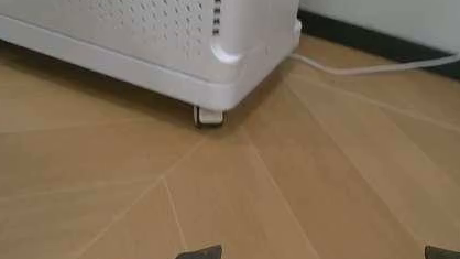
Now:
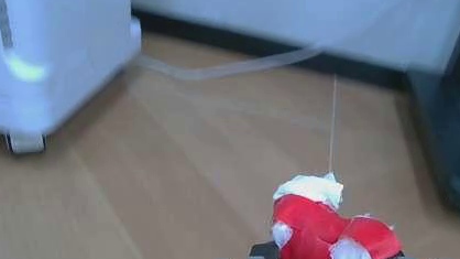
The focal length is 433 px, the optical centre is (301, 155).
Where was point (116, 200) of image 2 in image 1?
[277, 174]
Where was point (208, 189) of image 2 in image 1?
[355, 175]
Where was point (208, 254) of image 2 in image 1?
[357, 232]
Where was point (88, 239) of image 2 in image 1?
[257, 203]
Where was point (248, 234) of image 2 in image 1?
[392, 221]
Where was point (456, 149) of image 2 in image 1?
out of view
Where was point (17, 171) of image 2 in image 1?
[199, 139]
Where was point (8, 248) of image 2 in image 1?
[197, 200]
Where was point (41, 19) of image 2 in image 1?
[243, 12]
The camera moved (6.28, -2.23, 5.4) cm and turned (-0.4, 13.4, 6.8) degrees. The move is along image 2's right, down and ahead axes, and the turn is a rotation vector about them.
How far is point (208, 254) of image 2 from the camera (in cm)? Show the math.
In image 1: (357, 232)
Lens distortion: small
Without the rotation = (357, 232) rotated by (0.4, -13.4, -6.8) degrees = (264, 227)
Parallax in x = 264 - 208 = 56 px
Pixels from centre = 264 - 301 = -37 px
Depth = (focal length × move right - pixels from centre × move ahead) / parallax = (433 × 6.28 - (-37) × 5.4) / 56 = (2719.24 - (-199.8)) / 56 = 2919.04 / 56 = 52.1 cm
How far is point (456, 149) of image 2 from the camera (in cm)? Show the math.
In image 1: out of view, so can't triangulate
Estimated depth ≈ 67.7 cm
